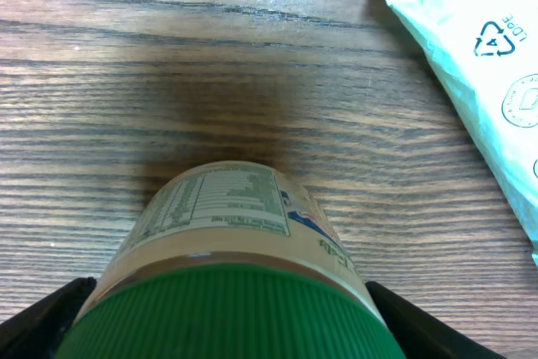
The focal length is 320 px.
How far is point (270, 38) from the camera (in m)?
0.10
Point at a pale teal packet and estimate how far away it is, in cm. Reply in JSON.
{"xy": [483, 38], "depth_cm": 7.6}
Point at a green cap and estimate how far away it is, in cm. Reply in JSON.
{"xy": [215, 310], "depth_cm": 5.1}
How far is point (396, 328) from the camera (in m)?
0.07
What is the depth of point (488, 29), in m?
0.08
